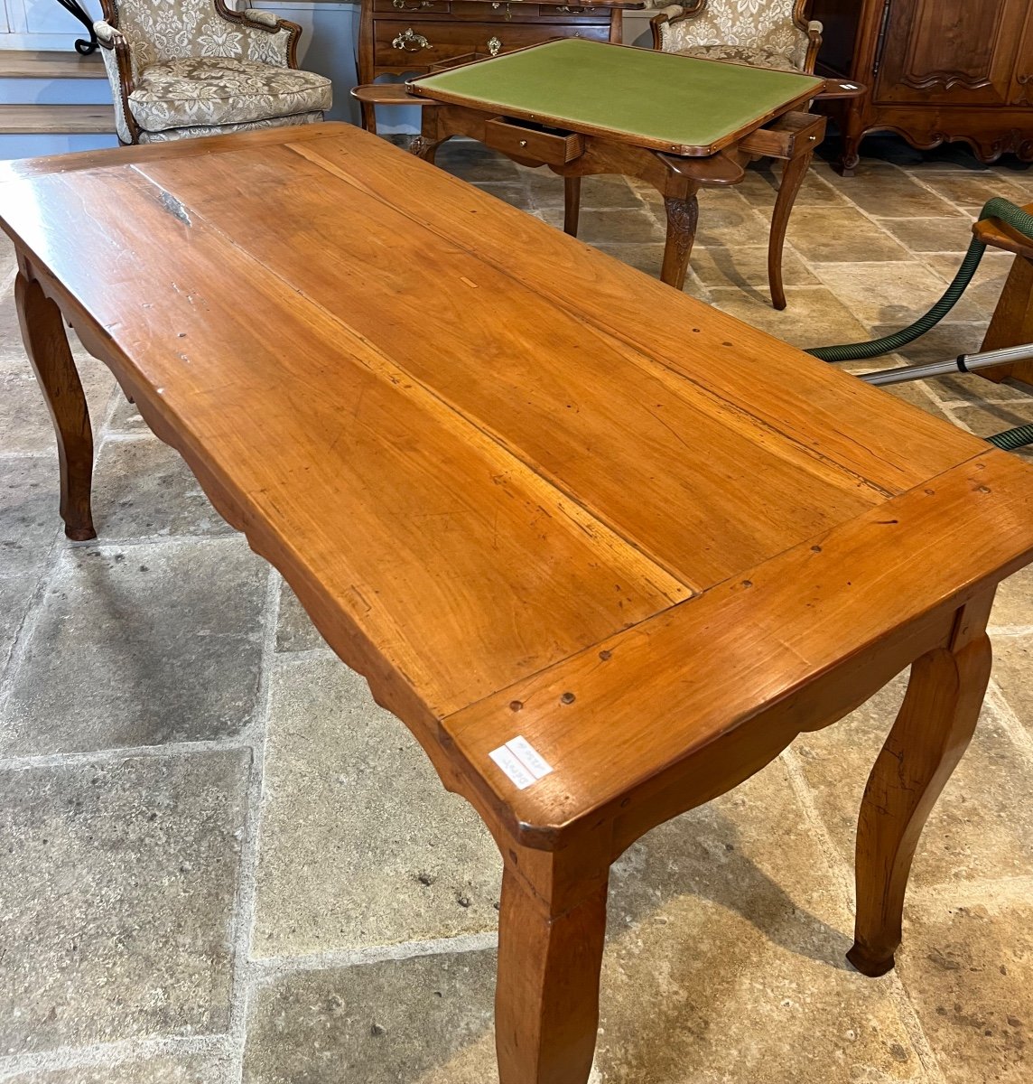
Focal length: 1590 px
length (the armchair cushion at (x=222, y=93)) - 0.54 metres.
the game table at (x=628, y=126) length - 1.00 metres.
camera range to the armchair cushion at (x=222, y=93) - 4.23 metres.
